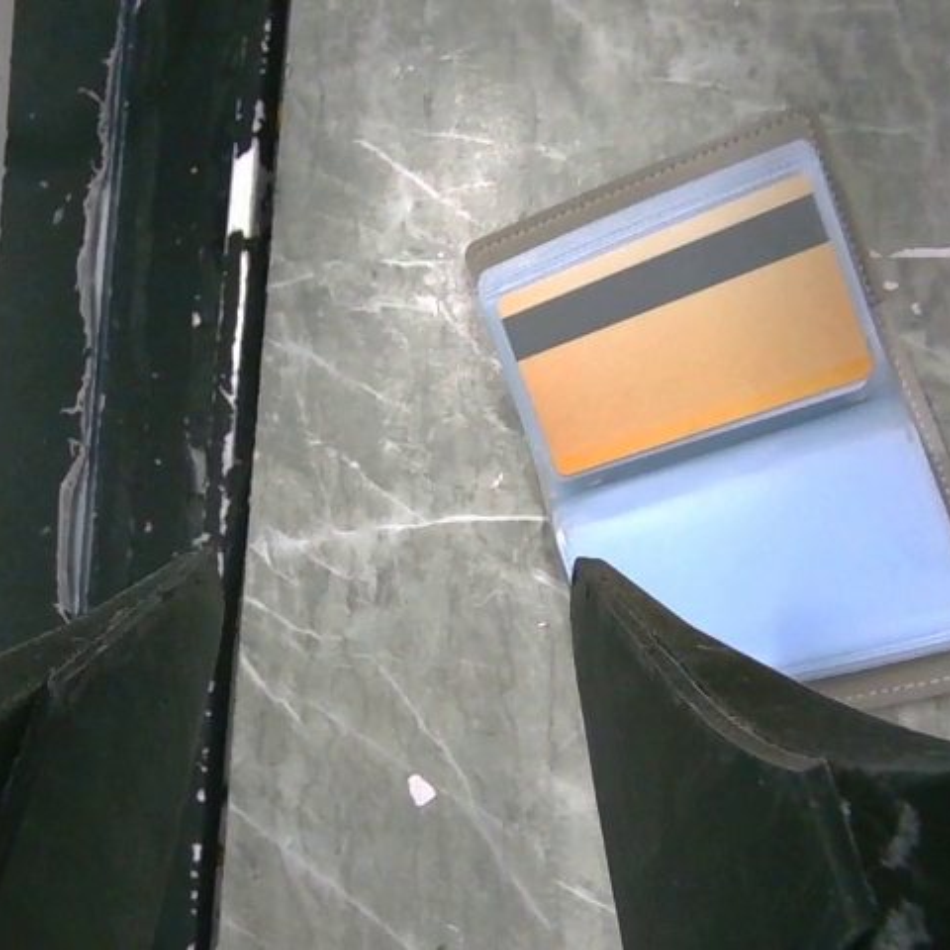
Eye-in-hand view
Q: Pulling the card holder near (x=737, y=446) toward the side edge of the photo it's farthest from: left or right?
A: left
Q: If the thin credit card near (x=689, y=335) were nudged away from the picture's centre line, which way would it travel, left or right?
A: right
